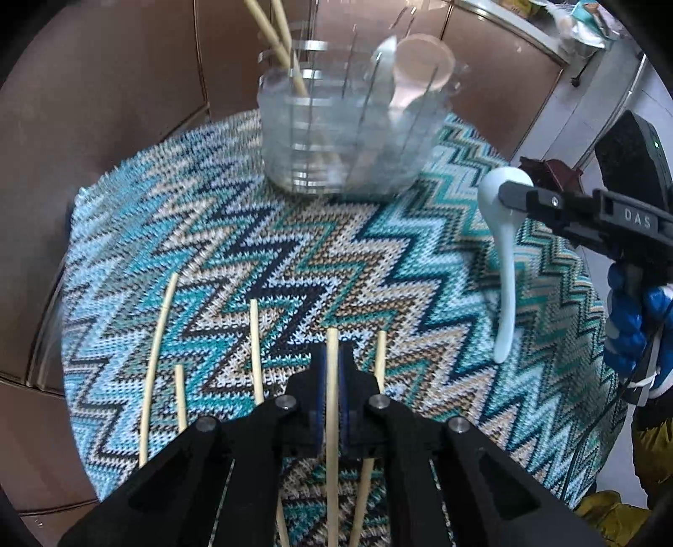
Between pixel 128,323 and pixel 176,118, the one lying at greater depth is pixel 176,118.
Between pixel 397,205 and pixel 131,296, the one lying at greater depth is pixel 397,205.
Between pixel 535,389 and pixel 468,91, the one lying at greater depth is pixel 468,91.
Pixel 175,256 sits 17.6 cm from the camera.
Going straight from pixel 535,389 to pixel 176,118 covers 60.6 cm.
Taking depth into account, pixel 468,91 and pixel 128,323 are 108.8 cm apart.
